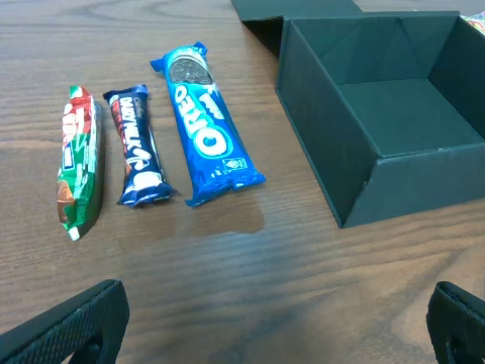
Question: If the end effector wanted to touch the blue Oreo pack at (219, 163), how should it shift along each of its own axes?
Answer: Left by 40 millimeters, down by 20 millimeters, forward by 150 millimeters.

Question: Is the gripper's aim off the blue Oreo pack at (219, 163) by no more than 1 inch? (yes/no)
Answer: No.

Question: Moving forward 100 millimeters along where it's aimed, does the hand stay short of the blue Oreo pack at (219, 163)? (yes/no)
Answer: Yes.

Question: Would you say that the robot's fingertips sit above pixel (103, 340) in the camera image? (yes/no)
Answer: Yes.

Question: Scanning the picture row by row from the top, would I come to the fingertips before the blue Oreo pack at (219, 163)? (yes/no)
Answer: No.

